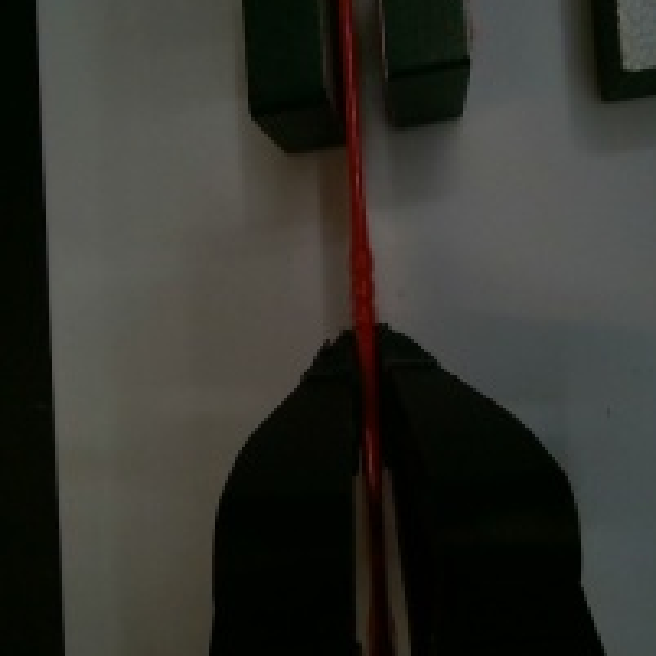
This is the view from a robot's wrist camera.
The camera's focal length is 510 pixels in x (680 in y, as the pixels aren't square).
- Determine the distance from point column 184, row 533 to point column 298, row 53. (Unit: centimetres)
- 11.8 centimetres
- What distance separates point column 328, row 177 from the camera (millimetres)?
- 155 millimetres
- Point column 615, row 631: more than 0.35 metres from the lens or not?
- no
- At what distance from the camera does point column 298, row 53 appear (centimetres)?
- 11.9 centimetres
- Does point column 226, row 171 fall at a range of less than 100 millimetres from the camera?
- no
